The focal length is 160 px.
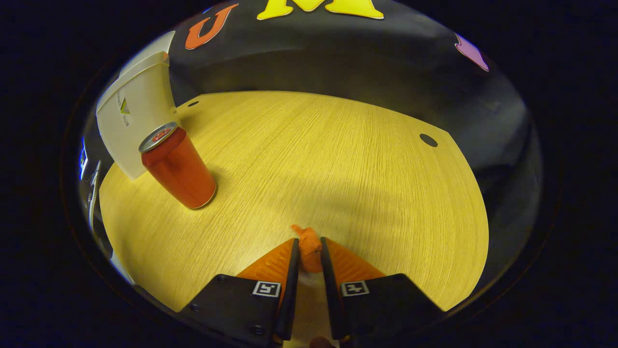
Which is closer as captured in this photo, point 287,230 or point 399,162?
point 287,230

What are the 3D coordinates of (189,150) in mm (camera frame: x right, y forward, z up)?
(-121, 120, 32)

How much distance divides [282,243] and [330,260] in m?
0.049

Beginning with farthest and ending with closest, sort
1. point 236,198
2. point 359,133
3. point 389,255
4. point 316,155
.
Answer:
point 359,133 > point 316,155 > point 236,198 > point 389,255

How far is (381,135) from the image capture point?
0.917 feet

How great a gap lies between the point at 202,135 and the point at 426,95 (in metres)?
0.588

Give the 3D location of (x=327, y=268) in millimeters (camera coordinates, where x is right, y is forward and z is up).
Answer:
(12, 90, -71)

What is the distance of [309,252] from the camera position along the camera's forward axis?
12.1 centimetres

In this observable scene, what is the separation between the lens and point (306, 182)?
195 mm

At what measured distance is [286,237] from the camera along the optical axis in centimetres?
14.7

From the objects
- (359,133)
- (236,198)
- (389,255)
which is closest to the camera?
(389,255)

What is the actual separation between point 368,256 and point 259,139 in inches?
9.99

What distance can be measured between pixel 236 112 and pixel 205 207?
29.3 cm

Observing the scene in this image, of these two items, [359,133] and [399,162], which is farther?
[359,133]

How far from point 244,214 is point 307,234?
0.077 meters

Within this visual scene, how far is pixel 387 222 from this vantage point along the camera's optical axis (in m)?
0.161

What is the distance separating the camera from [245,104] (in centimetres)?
36.7

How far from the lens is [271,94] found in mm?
414

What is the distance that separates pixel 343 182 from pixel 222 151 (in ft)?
0.665

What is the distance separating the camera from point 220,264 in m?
0.118

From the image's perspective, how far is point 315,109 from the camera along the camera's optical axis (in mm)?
338

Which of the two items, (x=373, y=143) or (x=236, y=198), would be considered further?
(x=373, y=143)

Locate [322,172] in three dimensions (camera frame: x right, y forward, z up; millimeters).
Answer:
(17, 208, 9)
